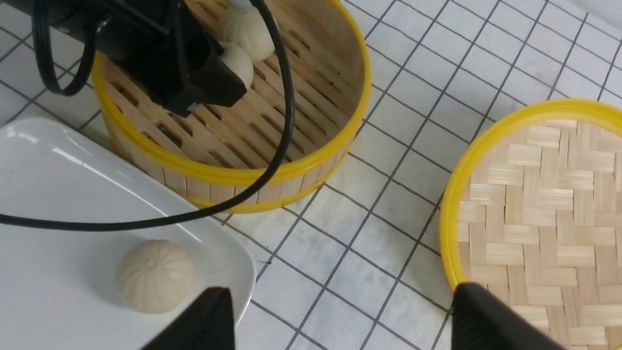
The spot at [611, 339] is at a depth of 0.408 metres.
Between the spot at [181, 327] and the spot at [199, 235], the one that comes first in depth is the spot at [181, 327].
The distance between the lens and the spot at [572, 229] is 0.433 metres.
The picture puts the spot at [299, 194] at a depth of 0.431 metres.
